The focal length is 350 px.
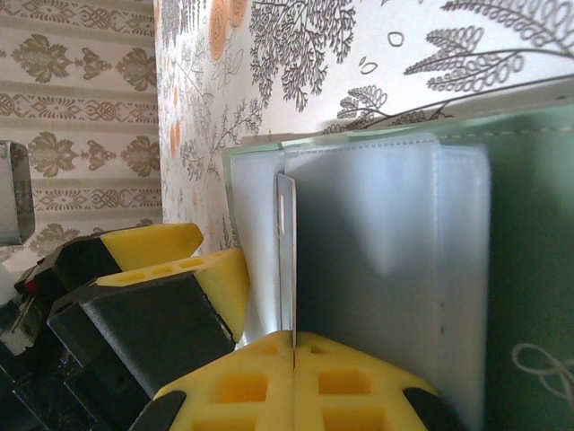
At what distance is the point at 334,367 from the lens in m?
0.07

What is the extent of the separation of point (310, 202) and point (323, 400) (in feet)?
0.19

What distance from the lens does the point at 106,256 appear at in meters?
0.22

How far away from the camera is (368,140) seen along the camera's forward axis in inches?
3.17

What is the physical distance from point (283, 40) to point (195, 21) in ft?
0.57

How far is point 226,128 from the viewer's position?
0.20m

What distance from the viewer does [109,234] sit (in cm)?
22.2

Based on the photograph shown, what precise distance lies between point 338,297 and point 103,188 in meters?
0.58

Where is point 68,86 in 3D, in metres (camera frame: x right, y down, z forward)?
(-0.343, -0.199, 0.537)

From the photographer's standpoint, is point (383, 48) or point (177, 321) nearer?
point (383, 48)

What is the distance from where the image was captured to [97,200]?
0.57 meters

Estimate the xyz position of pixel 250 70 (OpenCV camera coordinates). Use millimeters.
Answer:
(-18, -68, 163)

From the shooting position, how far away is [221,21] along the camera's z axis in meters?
0.20

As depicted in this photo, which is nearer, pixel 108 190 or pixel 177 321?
pixel 177 321

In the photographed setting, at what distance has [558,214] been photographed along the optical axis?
0.05 metres

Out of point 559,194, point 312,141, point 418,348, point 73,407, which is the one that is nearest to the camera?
point 559,194

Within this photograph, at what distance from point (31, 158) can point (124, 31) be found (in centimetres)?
24.7

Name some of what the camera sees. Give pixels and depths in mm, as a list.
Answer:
- card holder (530, 296): 55 mm
